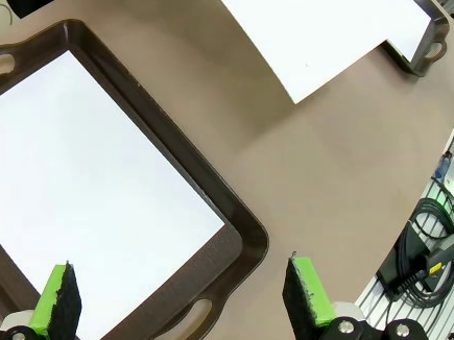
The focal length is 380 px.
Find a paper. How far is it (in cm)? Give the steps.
Pixel: (60, 173)
Edges: (6, 251), (140, 132)
Size in pixels = √((140 − 6)² + (251 − 132)²) = 179 px
True size ≈ 20.8 cm
Distance from the camera = focal length × true size ÷ size in pixels = 380 × 20.8 ÷ 179 = 44.2 cm
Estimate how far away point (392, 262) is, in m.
0.623
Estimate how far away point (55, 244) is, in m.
0.391
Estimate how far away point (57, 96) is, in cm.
44.7
